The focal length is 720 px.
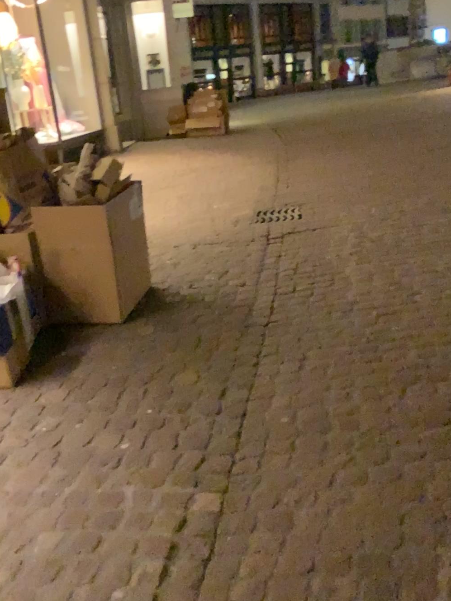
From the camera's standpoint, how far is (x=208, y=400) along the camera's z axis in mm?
2804

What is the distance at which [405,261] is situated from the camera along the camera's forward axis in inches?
155

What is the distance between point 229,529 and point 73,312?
1.89 meters

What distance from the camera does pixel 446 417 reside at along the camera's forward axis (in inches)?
94.9

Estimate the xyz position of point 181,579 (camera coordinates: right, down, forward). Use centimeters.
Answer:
(-12, 75, 189)

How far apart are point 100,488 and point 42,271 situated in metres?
1.63

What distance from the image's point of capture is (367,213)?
499cm

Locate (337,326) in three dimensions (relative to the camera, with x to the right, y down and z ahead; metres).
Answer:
(0.51, 0.12, 3.28)

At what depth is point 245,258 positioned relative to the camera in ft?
14.7

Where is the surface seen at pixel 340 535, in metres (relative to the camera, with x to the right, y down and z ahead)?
(0.32, 0.64, 1.95)

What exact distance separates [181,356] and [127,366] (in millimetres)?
246

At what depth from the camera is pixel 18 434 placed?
2.69 meters

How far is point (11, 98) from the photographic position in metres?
4.21

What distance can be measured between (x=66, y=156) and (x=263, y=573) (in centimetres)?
286

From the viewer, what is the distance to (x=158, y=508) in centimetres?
220

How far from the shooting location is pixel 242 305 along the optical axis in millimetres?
3715

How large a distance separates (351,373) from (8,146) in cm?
198

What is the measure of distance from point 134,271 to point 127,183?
19.8 inches
